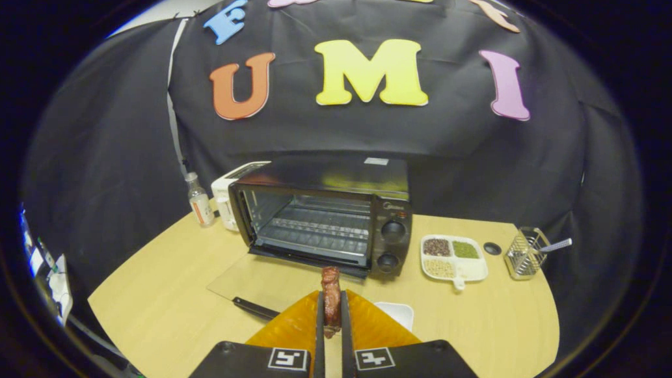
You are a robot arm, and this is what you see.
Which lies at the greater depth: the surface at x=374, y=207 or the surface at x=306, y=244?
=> surface at x=306, y=244
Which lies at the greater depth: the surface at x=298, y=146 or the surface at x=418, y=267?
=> surface at x=298, y=146
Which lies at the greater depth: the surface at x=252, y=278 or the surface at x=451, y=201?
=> surface at x=451, y=201
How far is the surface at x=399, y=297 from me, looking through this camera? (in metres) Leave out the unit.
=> 0.321
